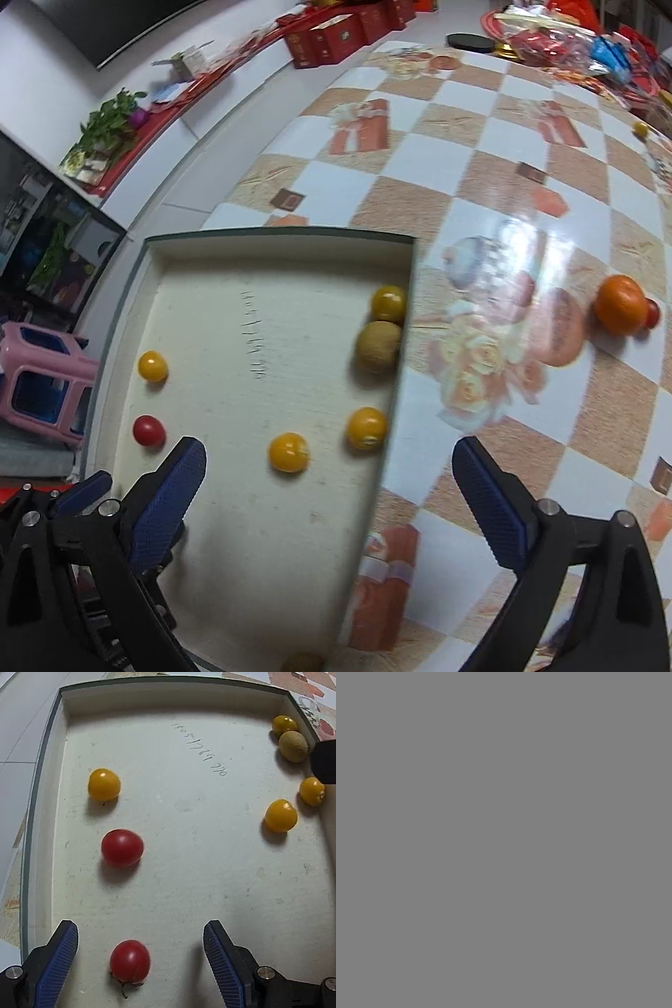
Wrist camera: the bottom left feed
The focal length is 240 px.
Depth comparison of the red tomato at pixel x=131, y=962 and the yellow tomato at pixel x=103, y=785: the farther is the yellow tomato.
